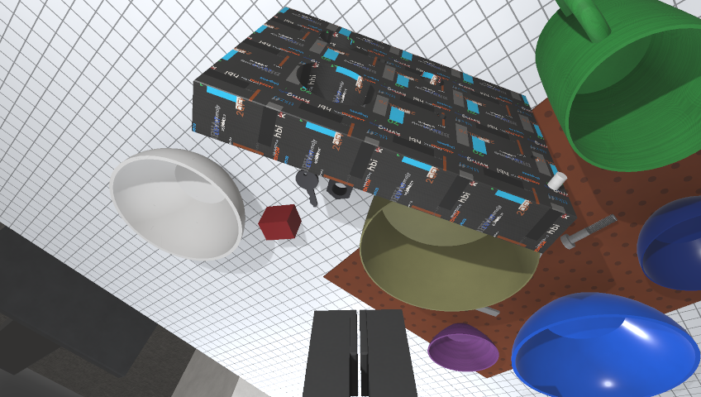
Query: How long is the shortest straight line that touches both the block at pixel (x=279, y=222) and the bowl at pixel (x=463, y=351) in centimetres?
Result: 23
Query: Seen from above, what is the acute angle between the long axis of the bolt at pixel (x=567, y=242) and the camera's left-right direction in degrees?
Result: 52
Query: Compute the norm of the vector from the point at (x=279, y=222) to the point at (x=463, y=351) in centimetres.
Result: 33
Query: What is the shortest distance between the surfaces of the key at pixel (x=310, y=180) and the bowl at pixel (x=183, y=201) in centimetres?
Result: 6
